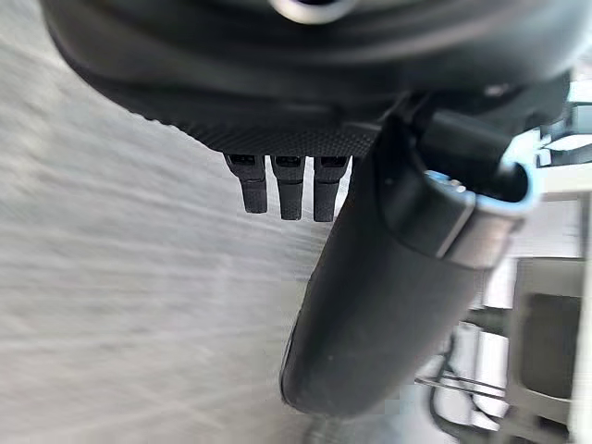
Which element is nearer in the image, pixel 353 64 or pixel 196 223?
pixel 353 64

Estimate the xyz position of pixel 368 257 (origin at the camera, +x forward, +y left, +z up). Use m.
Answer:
(0.052, -0.011, -0.004)

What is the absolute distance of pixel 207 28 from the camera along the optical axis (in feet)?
0.128

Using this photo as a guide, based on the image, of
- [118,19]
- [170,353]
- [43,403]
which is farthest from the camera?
[170,353]

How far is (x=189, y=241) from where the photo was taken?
2.214 ft

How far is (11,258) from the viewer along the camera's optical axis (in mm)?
450

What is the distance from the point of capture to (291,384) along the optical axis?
0.077m

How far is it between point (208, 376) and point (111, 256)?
1.270 feet

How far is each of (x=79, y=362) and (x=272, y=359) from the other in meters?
0.506

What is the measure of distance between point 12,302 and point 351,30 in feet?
2.183

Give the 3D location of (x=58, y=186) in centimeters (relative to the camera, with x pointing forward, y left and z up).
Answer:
(49.5, 45.6, 9.0)

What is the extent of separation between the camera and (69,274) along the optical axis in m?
0.509

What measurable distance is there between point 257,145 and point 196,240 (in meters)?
0.671

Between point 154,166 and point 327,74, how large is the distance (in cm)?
68.3

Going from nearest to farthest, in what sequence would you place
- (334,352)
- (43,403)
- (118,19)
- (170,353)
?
1. (118,19)
2. (334,352)
3. (43,403)
4. (170,353)

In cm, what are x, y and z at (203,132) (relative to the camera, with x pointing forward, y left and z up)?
(7.2, 2.8, 2.7)

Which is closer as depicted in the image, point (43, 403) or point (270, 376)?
point (43, 403)

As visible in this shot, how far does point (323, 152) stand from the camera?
77 millimetres

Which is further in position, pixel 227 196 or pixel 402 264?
pixel 227 196

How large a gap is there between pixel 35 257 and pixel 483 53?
0.667 m

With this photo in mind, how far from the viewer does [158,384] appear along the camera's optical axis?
62.6cm

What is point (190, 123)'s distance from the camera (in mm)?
61

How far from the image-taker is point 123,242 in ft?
1.882
